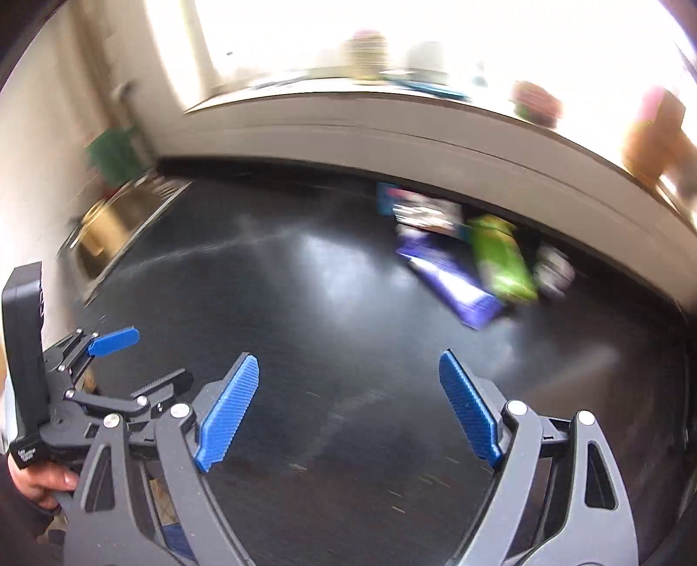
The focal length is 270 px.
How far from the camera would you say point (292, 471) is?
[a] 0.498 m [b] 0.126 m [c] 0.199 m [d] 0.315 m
c
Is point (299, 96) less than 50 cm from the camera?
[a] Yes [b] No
a
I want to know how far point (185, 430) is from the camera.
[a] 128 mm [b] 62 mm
b
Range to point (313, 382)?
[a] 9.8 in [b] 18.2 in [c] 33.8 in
a
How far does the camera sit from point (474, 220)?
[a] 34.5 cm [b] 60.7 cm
a
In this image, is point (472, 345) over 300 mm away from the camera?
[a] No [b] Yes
a
